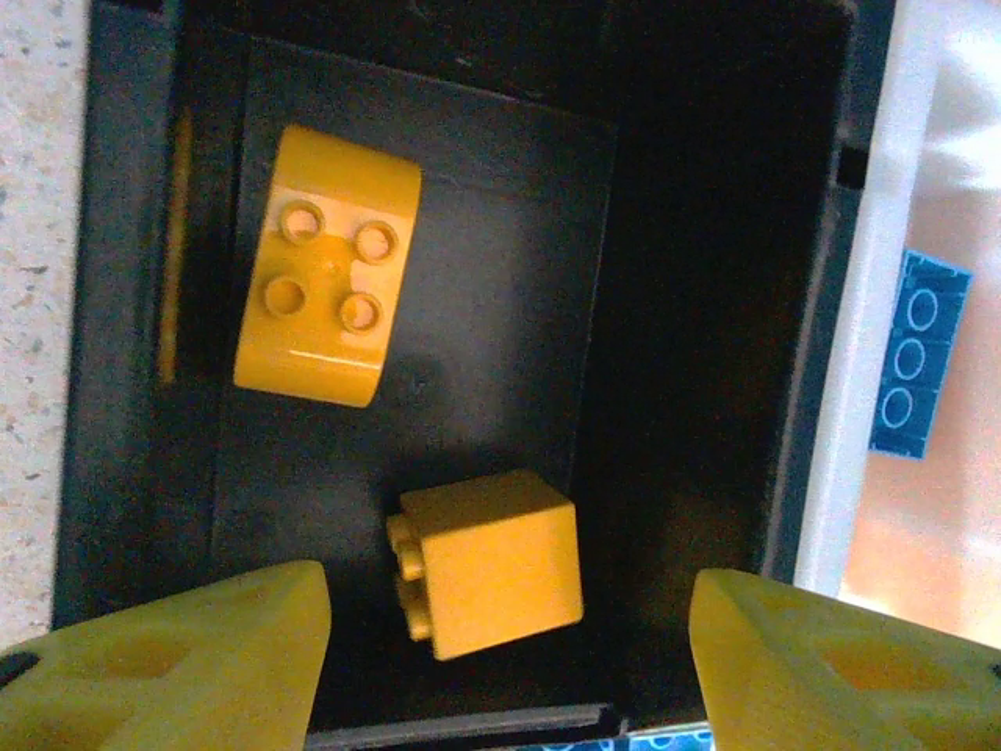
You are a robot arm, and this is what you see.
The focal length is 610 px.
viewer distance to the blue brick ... 19.3 cm
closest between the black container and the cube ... The black container
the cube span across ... 4.7 cm
